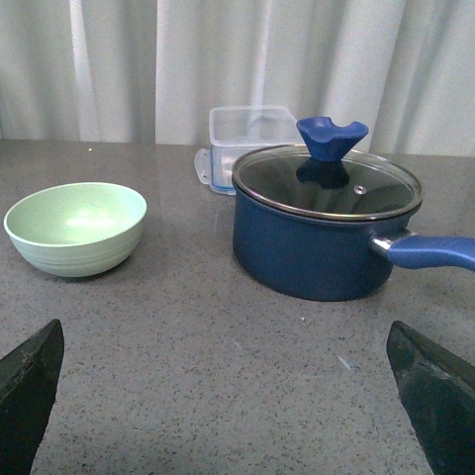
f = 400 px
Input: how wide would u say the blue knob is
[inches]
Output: Around 1.9 inches, I'd say.
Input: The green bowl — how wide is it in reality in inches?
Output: 4.9 inches wide.
